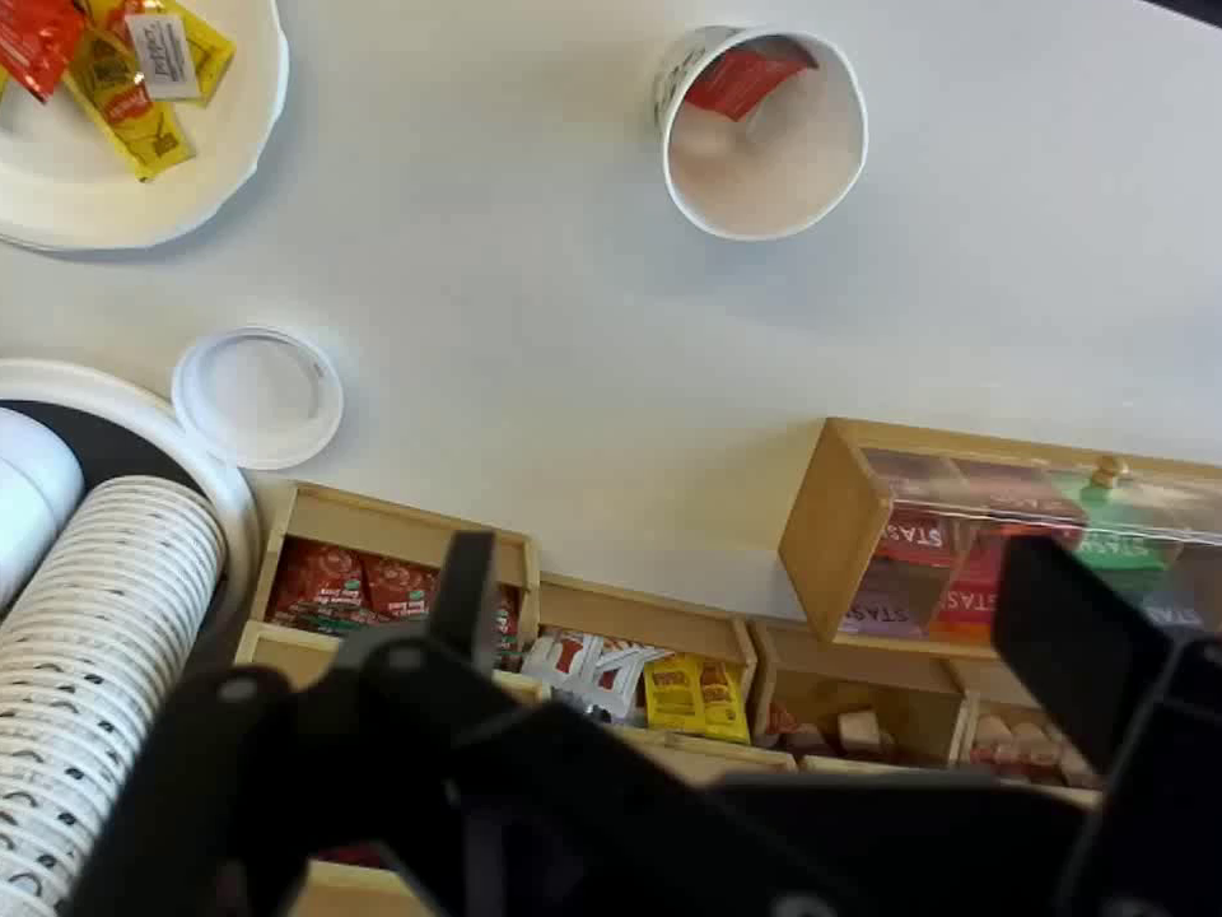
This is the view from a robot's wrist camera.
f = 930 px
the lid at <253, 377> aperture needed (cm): 9
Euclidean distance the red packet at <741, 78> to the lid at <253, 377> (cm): 31
